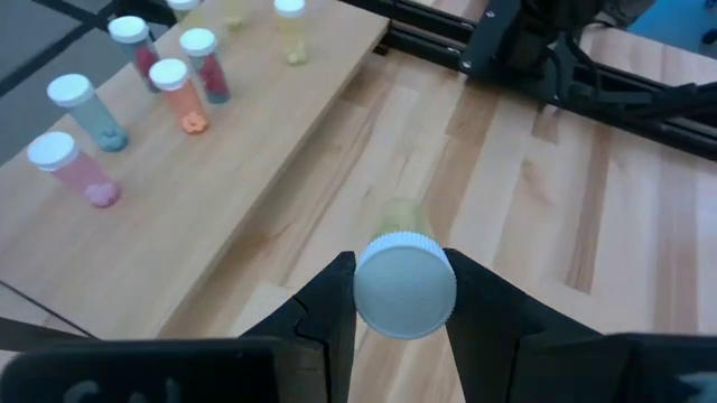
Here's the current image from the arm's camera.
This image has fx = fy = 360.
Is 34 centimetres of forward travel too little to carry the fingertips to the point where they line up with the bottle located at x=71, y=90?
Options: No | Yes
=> No
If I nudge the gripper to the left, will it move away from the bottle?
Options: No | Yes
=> No
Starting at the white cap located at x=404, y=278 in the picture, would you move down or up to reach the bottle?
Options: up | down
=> up
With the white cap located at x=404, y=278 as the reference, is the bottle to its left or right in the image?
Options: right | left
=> left
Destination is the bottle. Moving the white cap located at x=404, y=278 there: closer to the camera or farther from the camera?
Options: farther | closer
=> farther
